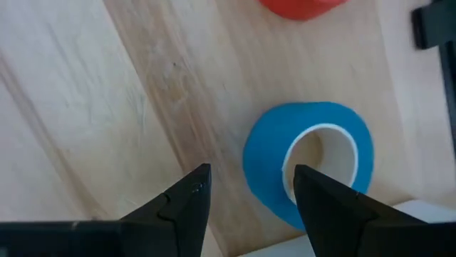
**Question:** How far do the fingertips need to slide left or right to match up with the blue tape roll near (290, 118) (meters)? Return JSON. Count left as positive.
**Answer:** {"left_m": -0.017}

